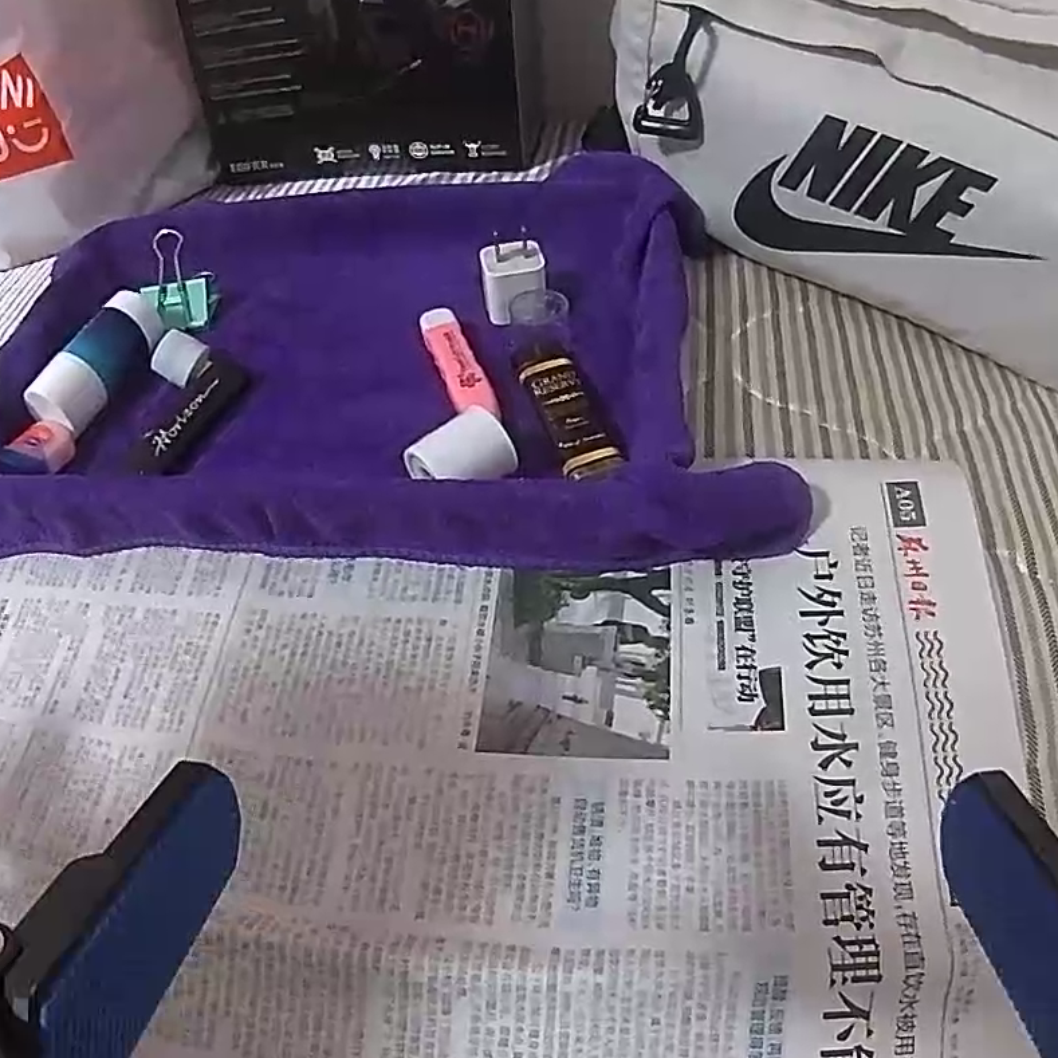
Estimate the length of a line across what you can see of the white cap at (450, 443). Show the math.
True size ≈ 3.6 cm
Endpoints: (411, 445), (512, 442)
Size in the image = √((512 − 411)² + (445 − 442)²) = 101 px
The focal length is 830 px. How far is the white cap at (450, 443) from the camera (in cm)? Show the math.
Distance = focal length × true size ÷ size in the image = 830 × 3.6 ÷ 101 = 29.6 cm
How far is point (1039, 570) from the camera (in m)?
0.285
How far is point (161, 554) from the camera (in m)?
0.303
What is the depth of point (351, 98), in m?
0.438
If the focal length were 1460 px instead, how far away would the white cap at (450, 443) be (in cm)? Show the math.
Distance = focal length × true size ÷ size in the image = 1460 × 3.6 ÷ 101 = 52.0 cm
